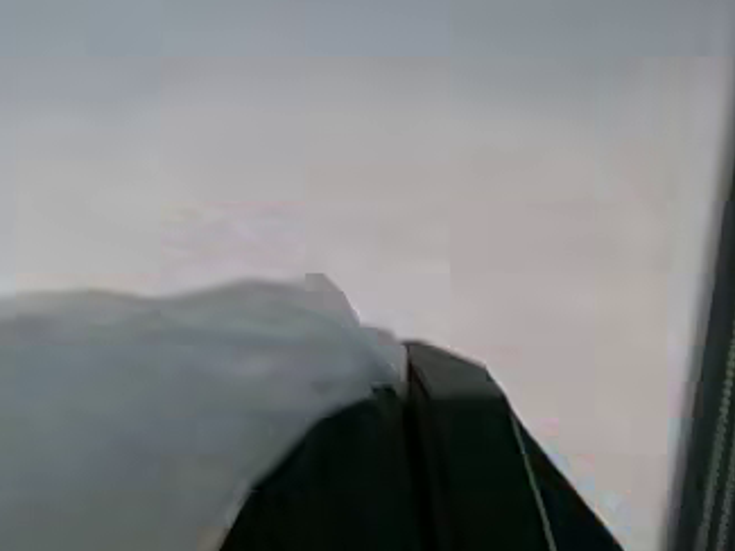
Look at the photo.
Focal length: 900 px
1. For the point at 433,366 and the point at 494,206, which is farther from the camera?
point at 494,206
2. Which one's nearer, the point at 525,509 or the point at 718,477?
point at 525,509
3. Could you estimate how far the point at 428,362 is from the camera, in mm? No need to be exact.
91
